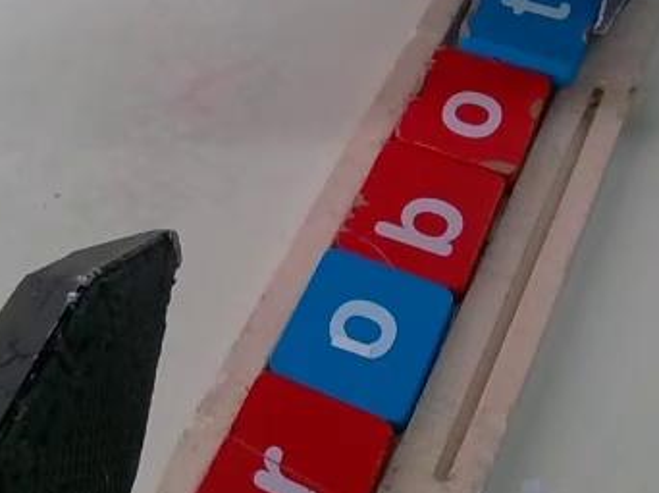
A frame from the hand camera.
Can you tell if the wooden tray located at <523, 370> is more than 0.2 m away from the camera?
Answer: no
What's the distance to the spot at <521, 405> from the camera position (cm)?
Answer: 15.8 cm
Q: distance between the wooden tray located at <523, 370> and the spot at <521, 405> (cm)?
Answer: 0.7 cm
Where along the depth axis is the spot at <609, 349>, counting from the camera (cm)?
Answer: 16.1 cm
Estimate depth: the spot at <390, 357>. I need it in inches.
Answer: 6.2 in
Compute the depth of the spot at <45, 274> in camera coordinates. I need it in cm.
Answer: 7.8 cm
